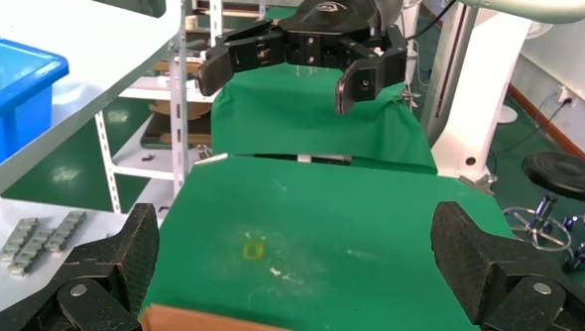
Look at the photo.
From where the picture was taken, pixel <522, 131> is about 3.48 m away.
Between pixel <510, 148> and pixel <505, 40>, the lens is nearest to pixel <505, 40>.
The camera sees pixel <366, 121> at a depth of 1.47 m.
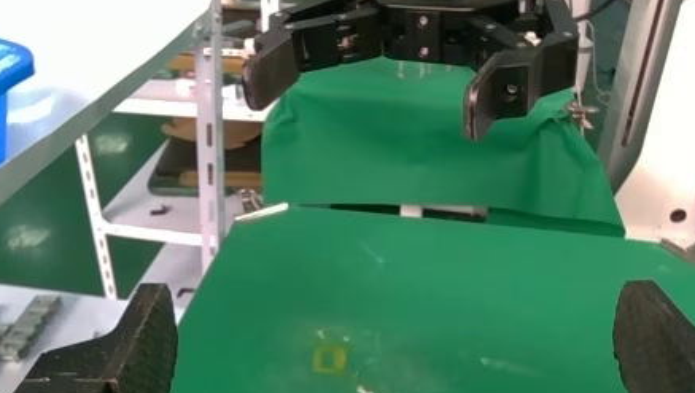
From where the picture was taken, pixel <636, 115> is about 1.92 m away.
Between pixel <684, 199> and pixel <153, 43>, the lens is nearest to pixel <153, 43>.
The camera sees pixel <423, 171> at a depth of 1.50 m.
